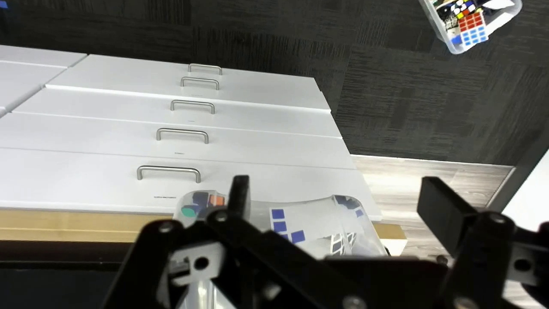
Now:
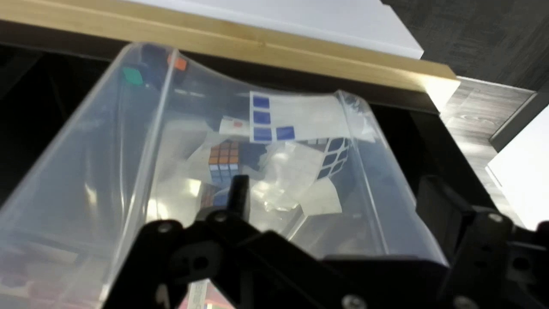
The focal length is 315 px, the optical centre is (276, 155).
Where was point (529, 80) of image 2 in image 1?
[505, 158]
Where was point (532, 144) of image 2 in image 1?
[523, 214]
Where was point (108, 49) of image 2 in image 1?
hidden
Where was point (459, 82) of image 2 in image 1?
[407, 241]
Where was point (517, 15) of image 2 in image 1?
[478, 112]
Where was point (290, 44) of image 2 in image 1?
hidden
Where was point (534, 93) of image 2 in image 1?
[513, 168]
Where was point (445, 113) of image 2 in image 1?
hidden
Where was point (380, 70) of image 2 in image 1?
hidden
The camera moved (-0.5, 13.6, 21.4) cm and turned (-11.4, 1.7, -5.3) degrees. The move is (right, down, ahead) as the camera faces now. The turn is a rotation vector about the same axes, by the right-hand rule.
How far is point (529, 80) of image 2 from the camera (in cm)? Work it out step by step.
In image 1: (505, 158)
Lens distortion: small
Corrected for the turn = (505, 158) rotated by (11.4, -1.7, 5.3) degrees = (495, 116)
Parallax in y = 116 - 80 = 36 px
Pixels from centre = 116 - 155 = -39 px
Depth = (focal length * move down - pixels from centre * move ahead) / parallax = (315 * 13.6 - (-39) * 21.4) / 36 = (4284 - (-834.6)) / 36 = 5118.6 / 36 = 142.2 cm
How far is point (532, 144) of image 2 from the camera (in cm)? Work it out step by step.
In image 1: (523, 214)
Lens distortion: small
Corrected for the turn = (523, 214) rotated by (11.4, -1.7, 5.3) degrees = (499, 171)
Parallax in x = 499 - 532 = -33 px
Pixels from centre = 499 - 276 = 223 px
Depth = (focal length * move right - pixels from centre * move ahead) / parallax = (315 * (-0.5) - 223 * 21.4) / (-33) = (-157.5 - 4772.2) / (-33) = -4929.7 / (-33) = 149.4 cm
